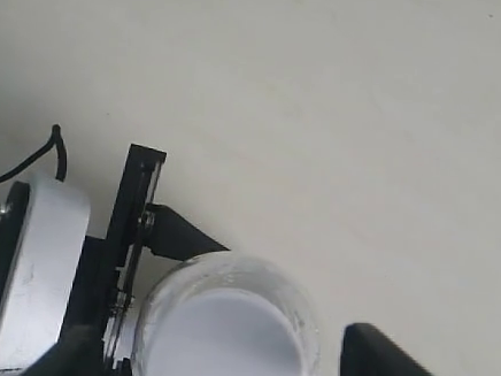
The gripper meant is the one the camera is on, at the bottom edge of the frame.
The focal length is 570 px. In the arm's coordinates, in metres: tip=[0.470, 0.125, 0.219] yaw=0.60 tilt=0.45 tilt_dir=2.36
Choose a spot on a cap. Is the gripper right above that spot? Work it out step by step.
Cap: pixel (222, 375)
Going straight down, the gripper lands at: (226, 364)
Offset right in the image: about -0.001 m
Offset up in the image: about -0.002 m
Image right, in the arm's axes = (cos(yaw), sin(yaw)) = (cos(0.60), sin(0.60)) = (0.825, 0.565)
Image up, in the arm's axes = (-sin(yaw), cos(yaw)) = (-0.565, 0.825)
Move = offset right * image right + offset up * image up = -0.001 * (0.825, 0.565) + (-0.002) * (-0.565, 0.825) = (0.000, -0.002) m
New position = tip + move = (0.470, 0.125) + (0.000, -0.002) = (0.470, 0.123) m
Length of the move = sqrt(0.000^2 + (-0.002)^2) = 0.002 m
Lined up (within 0.02 m)? 0.002 < 0.02, so yes
